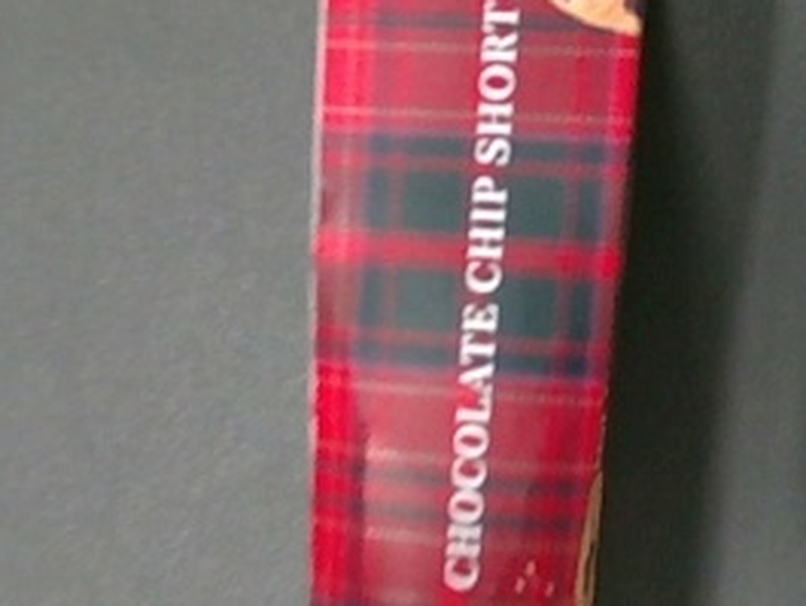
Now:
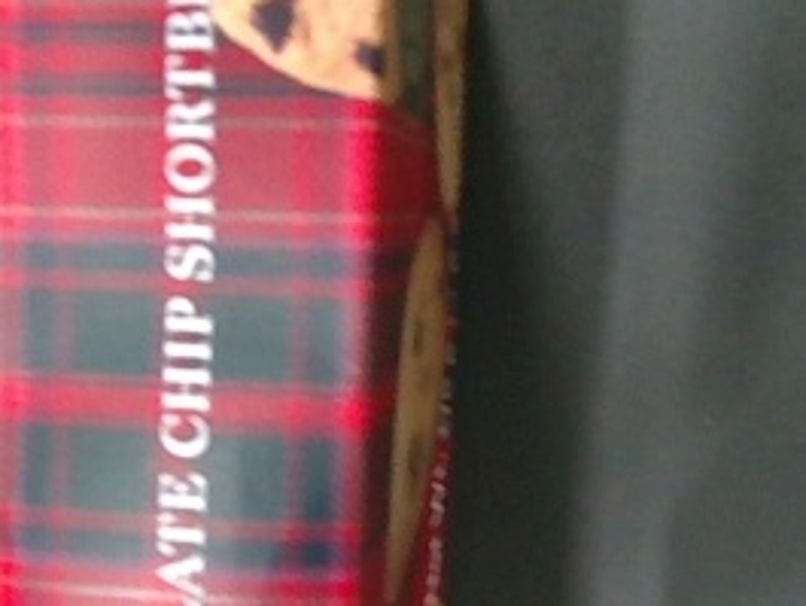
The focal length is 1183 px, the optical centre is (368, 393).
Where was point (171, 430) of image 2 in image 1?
[474, 273]
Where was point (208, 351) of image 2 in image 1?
[503, 216]
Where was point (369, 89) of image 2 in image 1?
[633, 27]
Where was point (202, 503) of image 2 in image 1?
[494, 326]
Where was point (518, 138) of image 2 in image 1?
[683, 87]
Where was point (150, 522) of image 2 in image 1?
[455, 339]
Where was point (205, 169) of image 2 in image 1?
[508, 83]
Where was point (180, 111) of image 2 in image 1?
[493, 40]
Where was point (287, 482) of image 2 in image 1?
[557, 313]
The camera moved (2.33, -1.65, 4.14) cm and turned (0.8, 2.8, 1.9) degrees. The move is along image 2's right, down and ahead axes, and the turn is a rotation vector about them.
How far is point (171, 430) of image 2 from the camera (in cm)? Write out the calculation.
Same point in image 1: (474, 273)
Lens distortion: small
With the camera's turn undone = (474, 273) rotated by (-0.8, -2.8, -1.9) degrees = (412, 288)
Shift in x = 412 - 171 = 241 px
Pixels from centre = 412 - 368 = 44 px
Depth = (focal length · move right - pixels from centre · move ahead) / shift = (1183 · 2.33 - 44 · 4.14) / 241 = (2756.39 - 182.16) / 241 = 2574.23 / 241 = 10.7 cm
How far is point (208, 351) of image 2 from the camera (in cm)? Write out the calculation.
Same point in image 1: (503, 216)
Lens distortion: small
With the camera's turn undone = (503, 216) rotated by (-0.8, -2.8, -1.9) degrees = (439, 230)
Shift in x = 439 - 208 = 231 px
Pixels from centre = 439 - 368 = 71 px
Depth = (focal length · move right - pixels from centre · move ahead) / shift = (1183 · 2.33 - 71 · 4.14) / 231 = (2756.39 - 293.94) / 231 = 2462.45 / 231 = 10.7 cm
